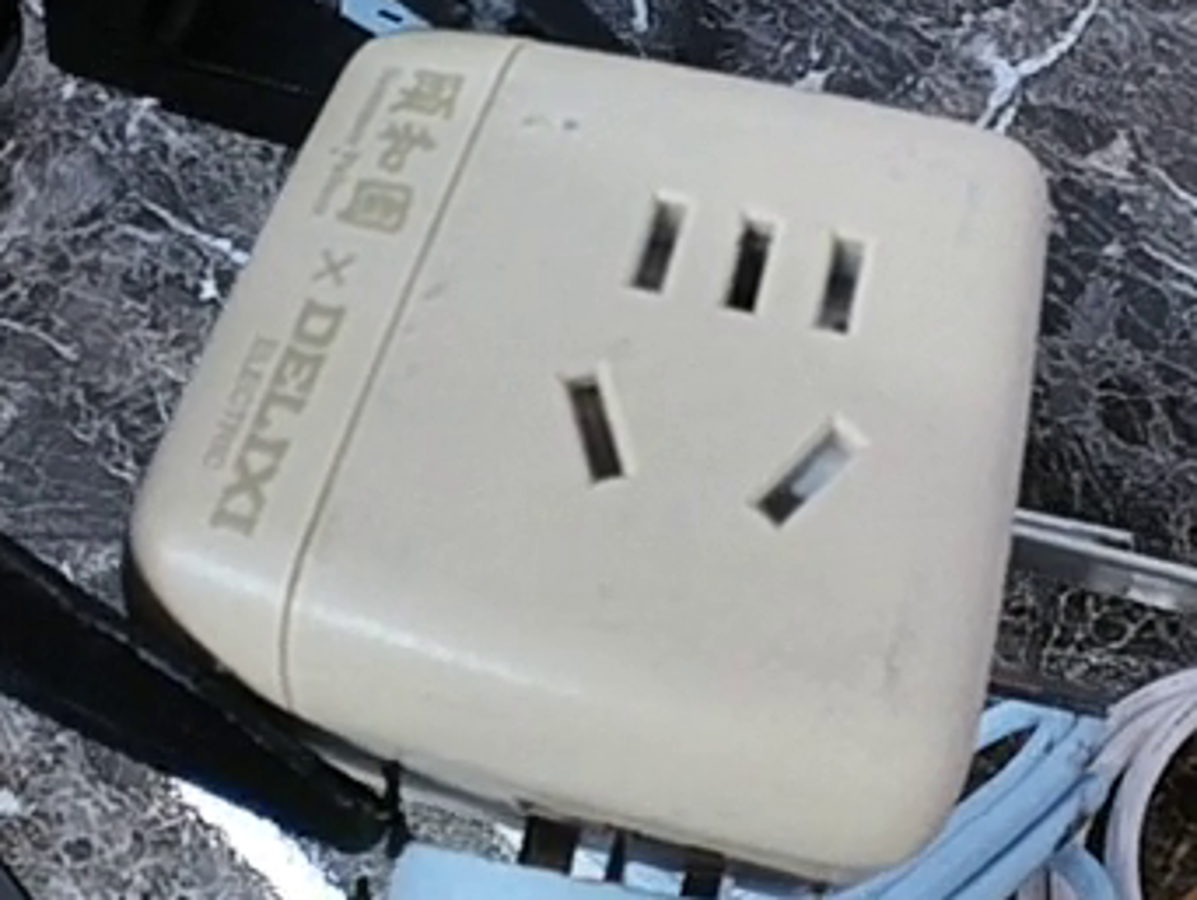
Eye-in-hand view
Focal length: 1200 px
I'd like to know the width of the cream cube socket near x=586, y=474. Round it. 5 centimeters
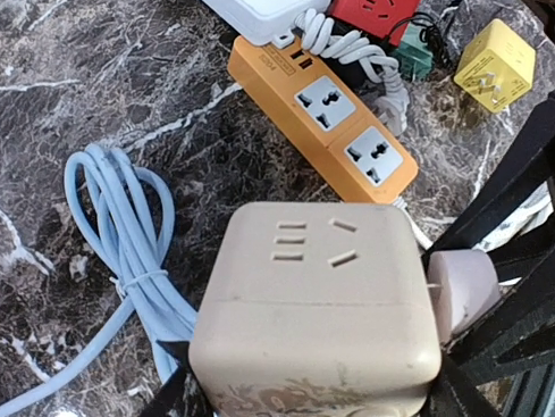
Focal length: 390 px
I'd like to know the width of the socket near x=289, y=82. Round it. 6 centimeters
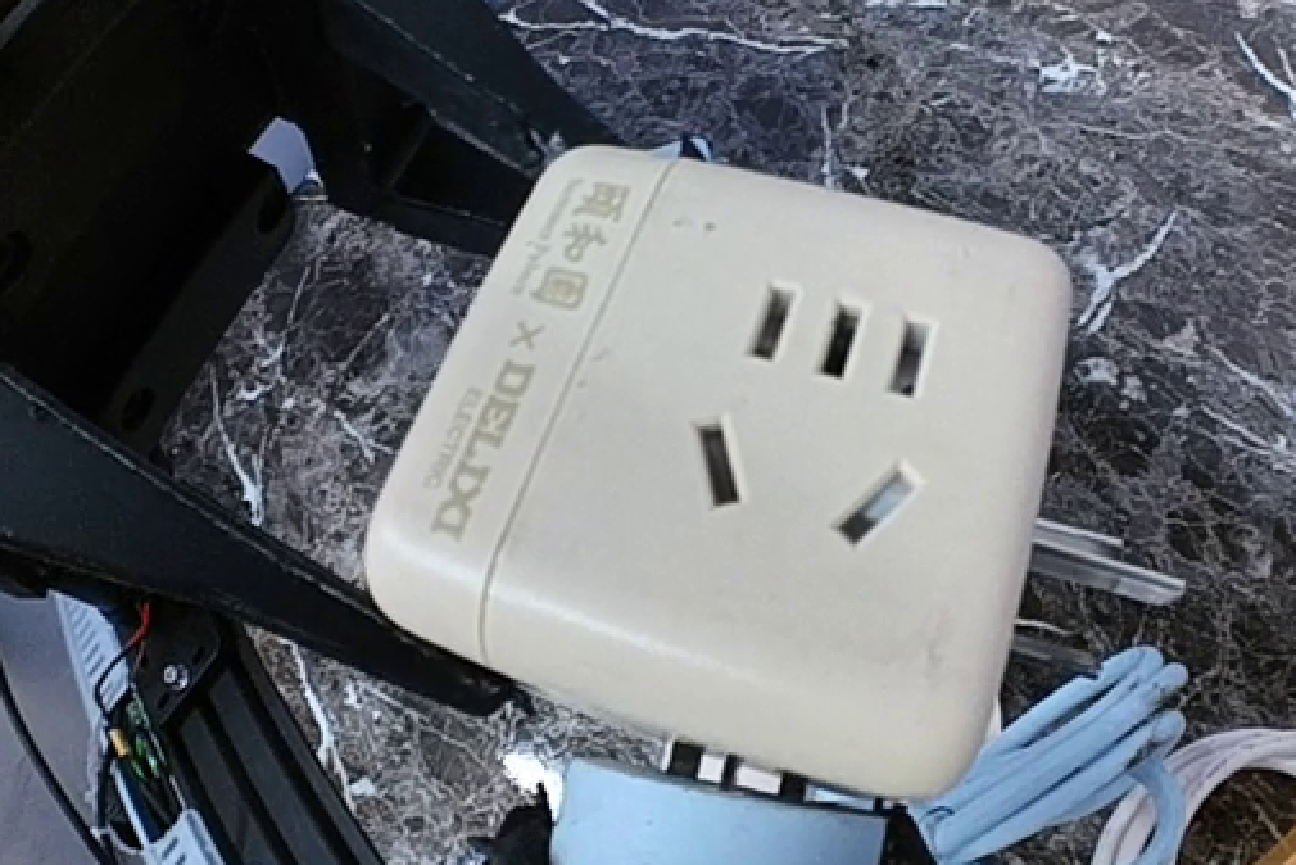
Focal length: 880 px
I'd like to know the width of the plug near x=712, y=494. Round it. 5 centimeters
